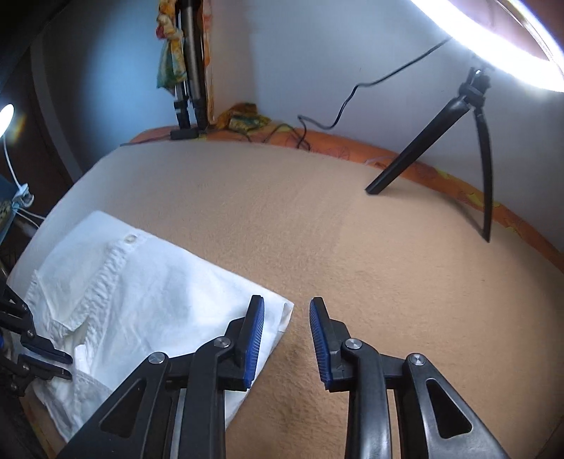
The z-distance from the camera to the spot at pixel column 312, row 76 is 256 mm.
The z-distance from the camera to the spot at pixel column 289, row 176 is 245 mm.
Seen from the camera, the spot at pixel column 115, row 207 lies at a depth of 228 mm.
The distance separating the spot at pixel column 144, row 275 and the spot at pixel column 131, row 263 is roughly 22 mm.
